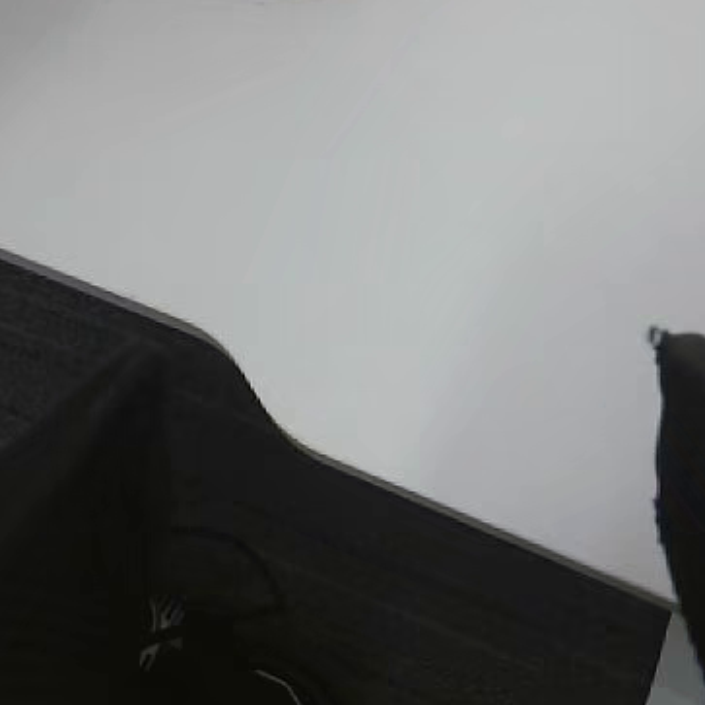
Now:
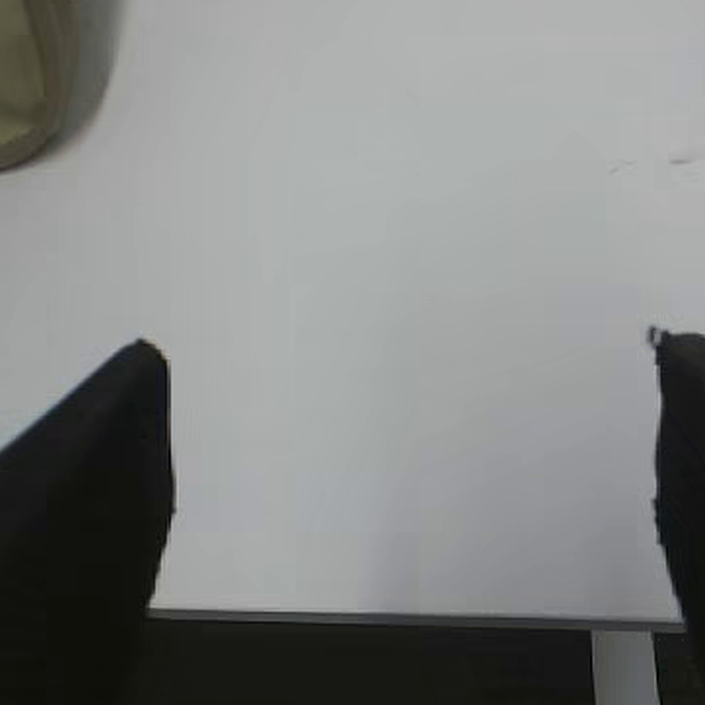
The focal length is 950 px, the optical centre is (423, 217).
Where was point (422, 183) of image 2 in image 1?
[689, 125]
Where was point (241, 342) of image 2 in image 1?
[459, 228]
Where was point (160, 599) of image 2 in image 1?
[319, 442]
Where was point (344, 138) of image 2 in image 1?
[622, 53]
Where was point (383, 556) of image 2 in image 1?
[536, 484]
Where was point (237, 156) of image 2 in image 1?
[508, 39]
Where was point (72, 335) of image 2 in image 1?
[306, 167]
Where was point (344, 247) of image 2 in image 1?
[588, 167]
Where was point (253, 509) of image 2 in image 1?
[425, 392]
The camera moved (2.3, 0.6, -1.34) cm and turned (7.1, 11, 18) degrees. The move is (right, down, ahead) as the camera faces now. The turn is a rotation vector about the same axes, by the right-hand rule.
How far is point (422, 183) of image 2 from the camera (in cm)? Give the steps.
In image 1: (689, 125)
Lens distortion: small
Without the rotation = (689, 125) rotated by (-7.1, -11, -18) degrees = (480, 196)
Disparity in x = 480 - 422 = 58 px
Pixels from centre = 480 - 423 = 57 px
Depth = (focal length * move right - pixels from centre * move ahead) / disparity = (950 * 2.3 - 57 * (-1.34)) / 58 = (2185 - (-76.38)) / 58 = 2261.38 / 58 = 39.0 cm
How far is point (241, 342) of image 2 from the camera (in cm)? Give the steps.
In image 1: (459, 228)
Lens distortion: small
Without the rotation = (459, 228) rotated by (-7.1, -11, -18) degrees = (298, 363)
Disparity in x = 298 - 241 = 57 px
Pixels from centre = 298 - 423 = -125 px
Depth = (focal length * move right - pixels from centre * move ahead) / disparity = (950 * 2.3 - (-125) * (-1.34)) / 57 = (2185 - 167.5) / 57 = 2017.5 / 57 = 35.4 cm
